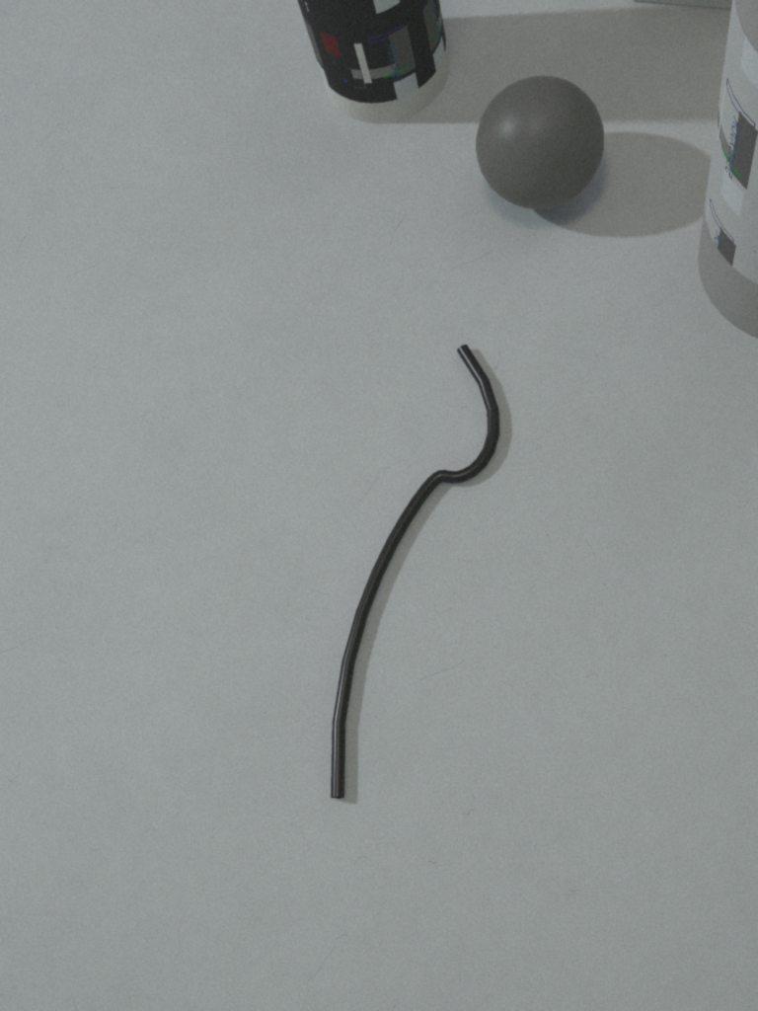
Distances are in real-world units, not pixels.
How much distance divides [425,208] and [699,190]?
125 mm

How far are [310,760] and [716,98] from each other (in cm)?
35.4

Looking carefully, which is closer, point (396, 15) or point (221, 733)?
point (221, 733)

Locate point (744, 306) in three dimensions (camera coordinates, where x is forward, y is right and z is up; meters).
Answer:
(0.479, 0.152, 0.082)

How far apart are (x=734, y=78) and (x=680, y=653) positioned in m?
0.211

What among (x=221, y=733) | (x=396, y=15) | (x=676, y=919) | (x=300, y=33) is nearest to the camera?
(x=676, y=919)

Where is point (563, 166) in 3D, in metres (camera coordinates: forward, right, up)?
(0.493, 0.078, 0.145)

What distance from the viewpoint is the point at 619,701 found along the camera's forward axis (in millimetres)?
451

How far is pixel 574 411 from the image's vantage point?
0.497 m

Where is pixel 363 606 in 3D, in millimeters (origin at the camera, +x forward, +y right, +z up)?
(478, -6, -42)

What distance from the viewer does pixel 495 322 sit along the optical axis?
0.519 m

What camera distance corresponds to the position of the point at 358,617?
1.563 ft

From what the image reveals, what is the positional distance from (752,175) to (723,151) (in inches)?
0.74

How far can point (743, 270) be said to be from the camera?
458 mm

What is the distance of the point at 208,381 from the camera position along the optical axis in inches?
21.08

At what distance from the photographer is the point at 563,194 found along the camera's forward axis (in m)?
0.506

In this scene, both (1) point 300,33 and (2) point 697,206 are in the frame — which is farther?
(1) point 300,33

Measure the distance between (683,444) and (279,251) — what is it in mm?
212

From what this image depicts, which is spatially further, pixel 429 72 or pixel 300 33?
pixel 300 33

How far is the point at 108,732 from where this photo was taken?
48.4 cm

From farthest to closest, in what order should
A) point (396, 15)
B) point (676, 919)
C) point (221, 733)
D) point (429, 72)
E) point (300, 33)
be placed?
point (300, 33), point (429, 72), point (396, 15), point (221, 733), point (676, 919)

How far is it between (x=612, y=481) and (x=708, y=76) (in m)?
0.210

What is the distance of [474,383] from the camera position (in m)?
0.511
